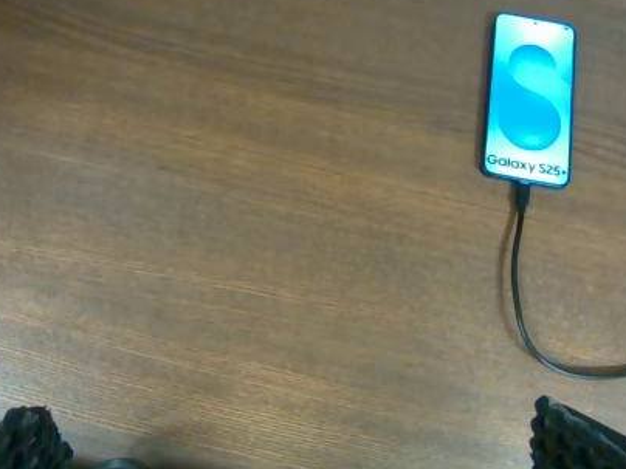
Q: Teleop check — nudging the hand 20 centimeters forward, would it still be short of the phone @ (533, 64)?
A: yes
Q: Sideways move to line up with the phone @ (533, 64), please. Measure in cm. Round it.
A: 20 centimeters right
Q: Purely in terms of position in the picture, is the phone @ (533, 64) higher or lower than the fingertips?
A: higher
